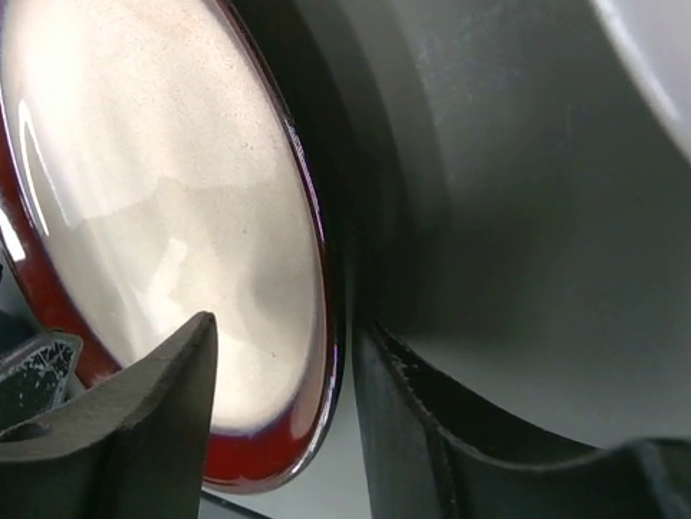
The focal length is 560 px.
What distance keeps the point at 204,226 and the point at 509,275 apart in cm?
9.0

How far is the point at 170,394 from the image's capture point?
0.09 metres

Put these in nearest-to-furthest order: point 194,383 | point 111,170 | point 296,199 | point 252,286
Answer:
point 194,383 < point 296,199 < point 252,286 < point 111,170

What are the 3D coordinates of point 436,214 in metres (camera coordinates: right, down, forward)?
(0.019, -0.010, 0.124)

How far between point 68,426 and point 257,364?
10.3 cm

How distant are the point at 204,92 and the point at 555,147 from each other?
0.09 metres

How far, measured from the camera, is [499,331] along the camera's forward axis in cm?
12.5

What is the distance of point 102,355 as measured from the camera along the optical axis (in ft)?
0.80

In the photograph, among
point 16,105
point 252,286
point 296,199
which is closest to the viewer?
point 296,199

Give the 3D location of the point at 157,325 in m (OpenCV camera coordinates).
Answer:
(-0.071, 0.025, 0.208)

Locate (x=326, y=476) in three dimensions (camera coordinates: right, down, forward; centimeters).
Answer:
(-0.6, 7.2, 18.9)

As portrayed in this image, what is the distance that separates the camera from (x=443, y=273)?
5.05 inches

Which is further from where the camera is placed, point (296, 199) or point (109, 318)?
point (109, 318)

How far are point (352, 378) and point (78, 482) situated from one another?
0.12 metres

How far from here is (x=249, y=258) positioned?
158mm

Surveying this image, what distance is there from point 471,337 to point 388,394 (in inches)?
1.49

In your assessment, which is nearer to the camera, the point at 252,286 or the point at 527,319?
the point at 527,319

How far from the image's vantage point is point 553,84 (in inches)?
3.87

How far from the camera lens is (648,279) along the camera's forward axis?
10.2cm

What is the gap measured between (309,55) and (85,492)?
0.10m

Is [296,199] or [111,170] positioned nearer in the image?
[296,199]

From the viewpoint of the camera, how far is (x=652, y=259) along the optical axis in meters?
0.10

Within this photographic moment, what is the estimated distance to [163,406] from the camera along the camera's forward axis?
8.5 cm
